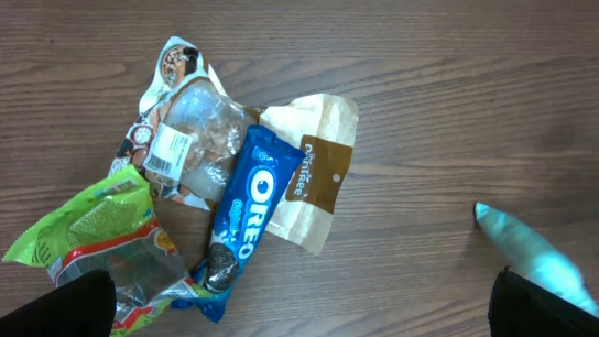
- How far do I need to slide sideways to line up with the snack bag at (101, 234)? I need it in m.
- 0.170 m to the left
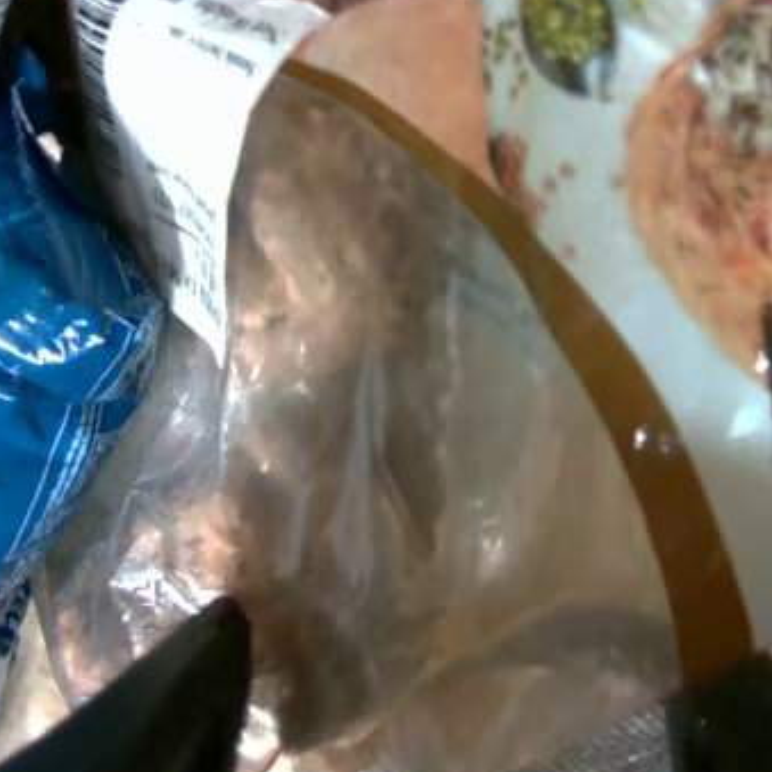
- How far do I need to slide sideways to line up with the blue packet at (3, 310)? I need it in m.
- 0.055 m to the left
